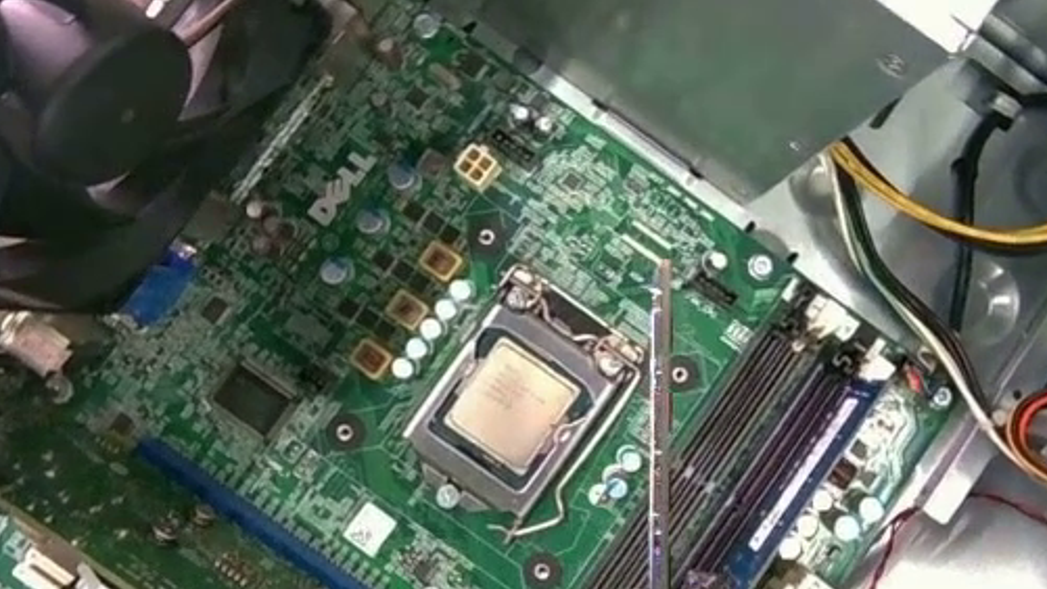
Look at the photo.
Input: How broad is the CPU socket?
A: 0.080 metres
B: 0.050 metres
Output: B: 0.050 metres
Input: I want to know how far the black fan is from the camera.
A: 0.155 metres
B: 0.225 metres
Output: A: 0.155 metres
Input: What's the camera depth reading for the CPU socket?
A: 0.256 metres
B: 0.032 metres
C: 0.065 metres
D: 0.129 metres
Output: A: 0.256 metres
